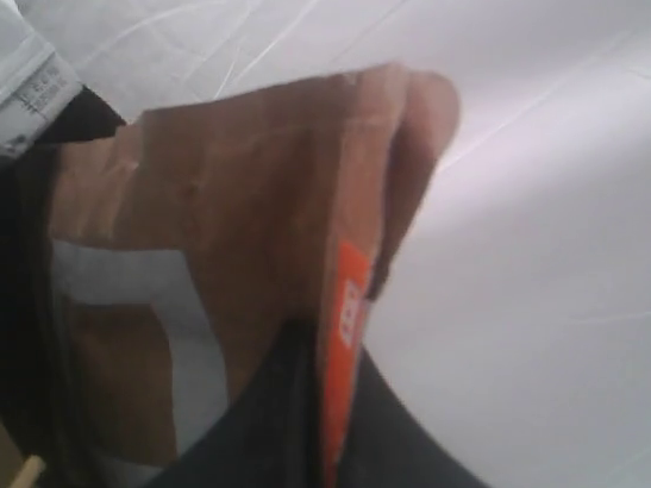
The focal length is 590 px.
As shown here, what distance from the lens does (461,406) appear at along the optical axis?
0.519 meters

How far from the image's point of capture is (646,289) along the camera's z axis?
1.473ft

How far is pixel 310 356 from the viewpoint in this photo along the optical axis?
10.2 cm

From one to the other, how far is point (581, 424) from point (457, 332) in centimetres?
11.5

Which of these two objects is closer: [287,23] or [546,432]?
[546,432]

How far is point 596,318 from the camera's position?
0.465m

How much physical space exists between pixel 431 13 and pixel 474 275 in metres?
0.234

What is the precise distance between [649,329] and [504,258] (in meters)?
0.115

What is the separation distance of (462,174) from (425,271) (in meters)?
0.091

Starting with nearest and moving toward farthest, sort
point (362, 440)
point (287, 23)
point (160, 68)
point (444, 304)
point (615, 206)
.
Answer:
1. point (362, 440)
2. point (615, 206)
3. point (444, 304)
4. point (287, 23)
5. point (160, 68)

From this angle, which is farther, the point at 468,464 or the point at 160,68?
the point at 160,68

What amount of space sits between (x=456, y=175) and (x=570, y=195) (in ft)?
0.303

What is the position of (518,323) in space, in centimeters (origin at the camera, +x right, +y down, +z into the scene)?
(15.8, 6.5, 48.9)

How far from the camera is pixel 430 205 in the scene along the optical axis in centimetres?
51.7

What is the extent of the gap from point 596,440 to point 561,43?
316mm

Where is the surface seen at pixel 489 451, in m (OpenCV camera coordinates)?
(0.139, 0.176, 0.514)

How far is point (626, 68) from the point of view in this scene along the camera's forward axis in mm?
449

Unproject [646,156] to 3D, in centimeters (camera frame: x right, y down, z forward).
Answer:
(24.1, -6.6, 44.3)

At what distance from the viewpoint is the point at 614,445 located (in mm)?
470

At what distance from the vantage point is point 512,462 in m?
0.506

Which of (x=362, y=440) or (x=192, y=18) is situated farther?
(x=192, y=18)

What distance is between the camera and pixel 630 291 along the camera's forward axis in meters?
0.454

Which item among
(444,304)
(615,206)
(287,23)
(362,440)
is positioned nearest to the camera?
(362,440)
